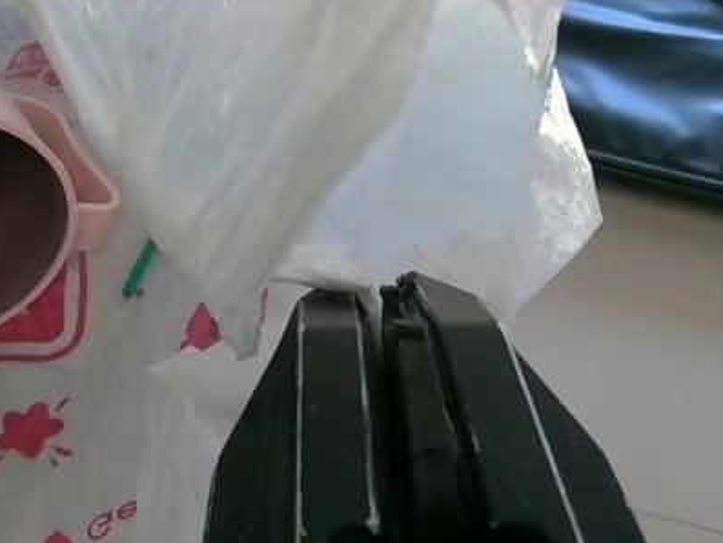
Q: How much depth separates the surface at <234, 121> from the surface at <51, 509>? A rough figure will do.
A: Approximately 8 centimetres.
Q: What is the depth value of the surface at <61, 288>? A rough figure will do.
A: 22 centimetres from the camera.
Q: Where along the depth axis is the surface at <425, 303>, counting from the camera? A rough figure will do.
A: Its depth is about 8 centimetres.
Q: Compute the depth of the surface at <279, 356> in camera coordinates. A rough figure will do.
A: It's 7 centimetres away.
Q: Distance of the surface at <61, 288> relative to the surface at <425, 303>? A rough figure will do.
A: My estimate is 17 centimetres.
